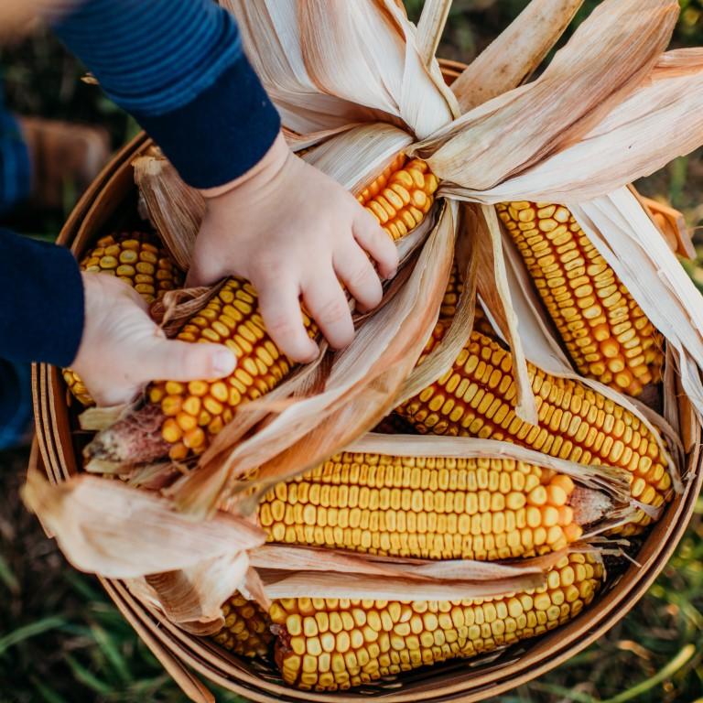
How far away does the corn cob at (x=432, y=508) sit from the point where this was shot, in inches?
approx. 20.9 in

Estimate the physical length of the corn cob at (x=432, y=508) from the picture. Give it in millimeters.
approx. 169 mm

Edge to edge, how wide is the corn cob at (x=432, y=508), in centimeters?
approx. 4.8 cm

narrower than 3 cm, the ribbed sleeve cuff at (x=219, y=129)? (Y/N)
N

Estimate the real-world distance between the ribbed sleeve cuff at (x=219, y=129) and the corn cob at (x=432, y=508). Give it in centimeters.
approx. 20.6 cm

